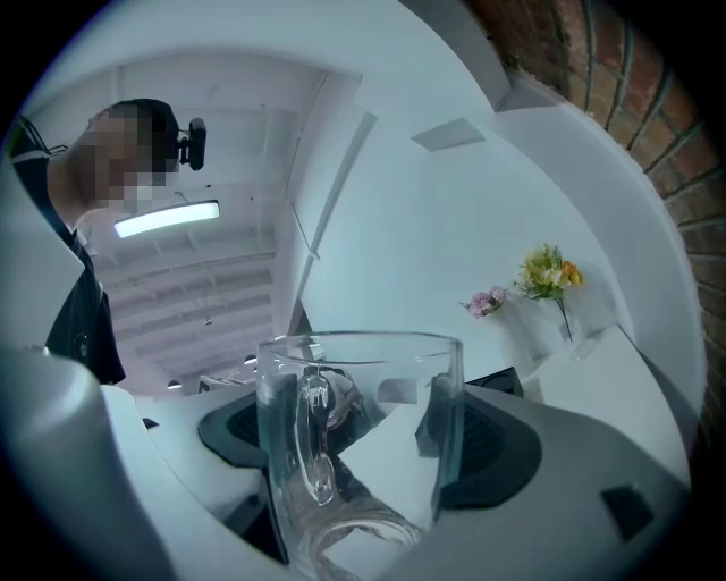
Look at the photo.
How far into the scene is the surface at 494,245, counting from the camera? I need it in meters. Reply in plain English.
Somewhere near 0.48 meters.
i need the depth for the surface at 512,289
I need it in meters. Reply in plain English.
About 0.45 meters from the camera.
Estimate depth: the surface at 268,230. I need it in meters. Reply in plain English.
2.60 meters or so.
